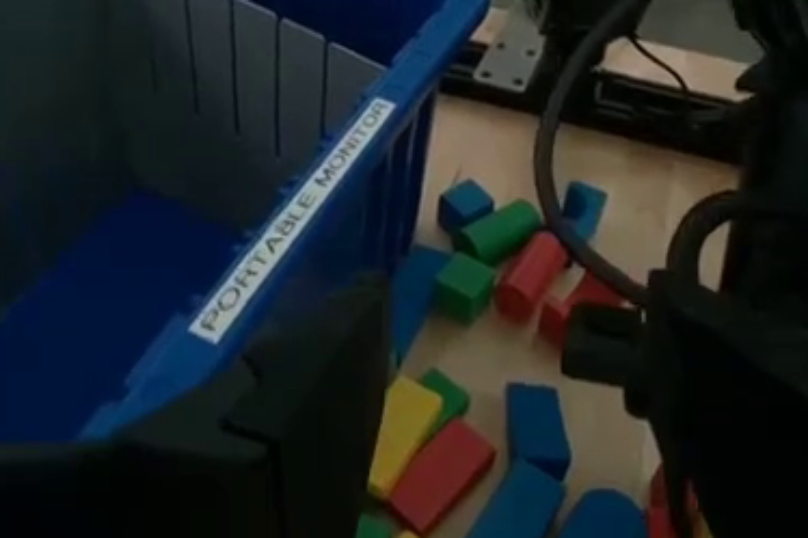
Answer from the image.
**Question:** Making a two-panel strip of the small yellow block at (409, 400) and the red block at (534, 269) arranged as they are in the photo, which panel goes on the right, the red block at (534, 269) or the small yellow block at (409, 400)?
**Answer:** the red block

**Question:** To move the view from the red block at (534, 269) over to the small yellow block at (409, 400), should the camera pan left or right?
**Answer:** left

